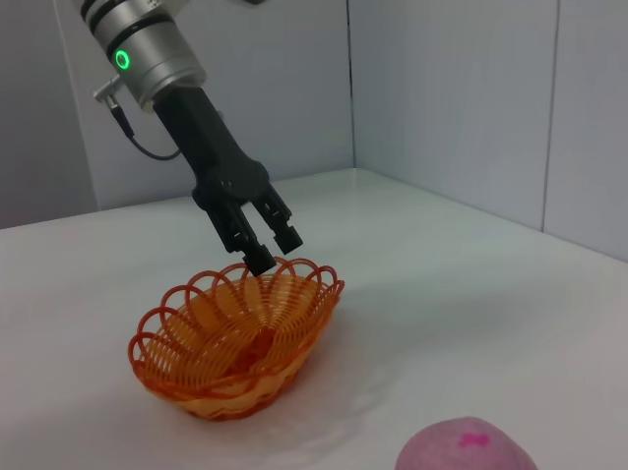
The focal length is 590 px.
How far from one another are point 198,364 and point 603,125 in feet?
1.35

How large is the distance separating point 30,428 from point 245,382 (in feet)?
0.47

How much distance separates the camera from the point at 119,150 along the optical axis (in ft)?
2.70

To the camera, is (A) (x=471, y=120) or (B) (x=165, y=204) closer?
(A) (x=471, y=120)

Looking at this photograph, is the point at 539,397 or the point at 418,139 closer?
the point at 539,397

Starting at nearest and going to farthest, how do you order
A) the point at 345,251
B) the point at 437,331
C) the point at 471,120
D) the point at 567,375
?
1. the point at 567,375
2. the point at 437,331
3. the point at 345,251
4. the point at 471,120

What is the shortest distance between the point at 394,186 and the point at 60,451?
1.977ft

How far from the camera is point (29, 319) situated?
0.51m

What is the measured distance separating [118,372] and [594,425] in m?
0.31

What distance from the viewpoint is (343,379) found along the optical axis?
39.7 cm

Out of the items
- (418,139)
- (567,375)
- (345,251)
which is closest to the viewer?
(567,375)

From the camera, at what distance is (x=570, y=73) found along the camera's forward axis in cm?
56.2

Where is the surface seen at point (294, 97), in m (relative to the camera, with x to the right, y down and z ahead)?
(-0.029, -0.208, 0.902)

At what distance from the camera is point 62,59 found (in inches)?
30.33

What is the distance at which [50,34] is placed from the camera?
0.76 metres

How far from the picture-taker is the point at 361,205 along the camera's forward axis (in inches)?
30.24

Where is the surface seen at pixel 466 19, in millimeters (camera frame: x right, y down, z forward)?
(171, -243, 674)

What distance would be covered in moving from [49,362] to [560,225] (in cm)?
48.8

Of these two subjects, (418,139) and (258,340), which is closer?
(258,340)

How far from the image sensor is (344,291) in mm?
523

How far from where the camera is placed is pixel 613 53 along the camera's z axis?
0.52m

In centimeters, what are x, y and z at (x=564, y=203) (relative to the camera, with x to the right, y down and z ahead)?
(25.2, -3.2, 60.1)

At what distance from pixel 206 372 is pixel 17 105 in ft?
2.06
